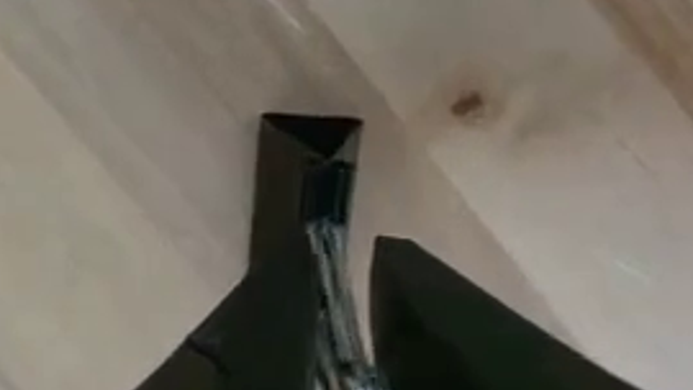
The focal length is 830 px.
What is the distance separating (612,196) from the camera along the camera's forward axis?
0.129m

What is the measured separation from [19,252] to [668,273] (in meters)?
0.108

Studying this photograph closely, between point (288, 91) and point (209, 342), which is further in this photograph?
point (288, 91)

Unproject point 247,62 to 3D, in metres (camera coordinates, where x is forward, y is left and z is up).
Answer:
(0.126, 0.015, 0.020)

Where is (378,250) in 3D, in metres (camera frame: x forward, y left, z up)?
(0.103, -0.004, -0.007)

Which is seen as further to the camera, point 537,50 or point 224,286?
point 224,286

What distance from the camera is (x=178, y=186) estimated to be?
13.6 cm

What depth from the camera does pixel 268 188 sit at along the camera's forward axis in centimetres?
13.2

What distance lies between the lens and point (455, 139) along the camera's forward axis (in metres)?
0.128

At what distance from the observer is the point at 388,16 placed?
121mm

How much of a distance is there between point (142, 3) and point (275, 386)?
0.075 m

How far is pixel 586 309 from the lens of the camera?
138 millimetres

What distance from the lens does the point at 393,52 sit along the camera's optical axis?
0.123 metres

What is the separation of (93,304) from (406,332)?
79 millimetres

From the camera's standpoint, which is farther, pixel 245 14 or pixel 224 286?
pixel 224 286

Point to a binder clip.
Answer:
[347, 386]

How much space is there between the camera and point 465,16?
12.0 centimetres
